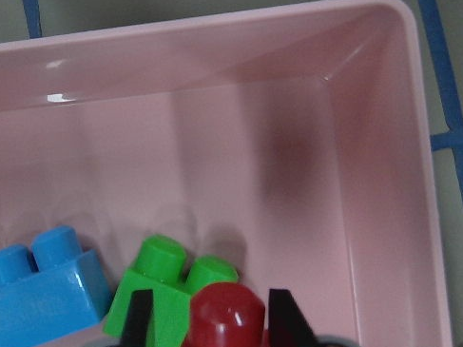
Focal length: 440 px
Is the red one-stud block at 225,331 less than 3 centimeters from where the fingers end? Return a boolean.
True
